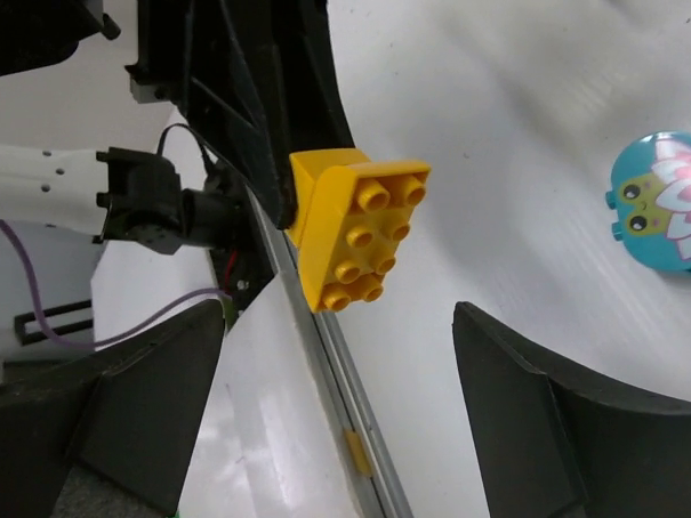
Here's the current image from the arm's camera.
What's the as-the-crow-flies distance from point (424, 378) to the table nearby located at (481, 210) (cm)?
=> 12.2
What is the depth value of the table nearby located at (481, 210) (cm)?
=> 29.2
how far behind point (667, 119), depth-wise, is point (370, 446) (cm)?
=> 12.5
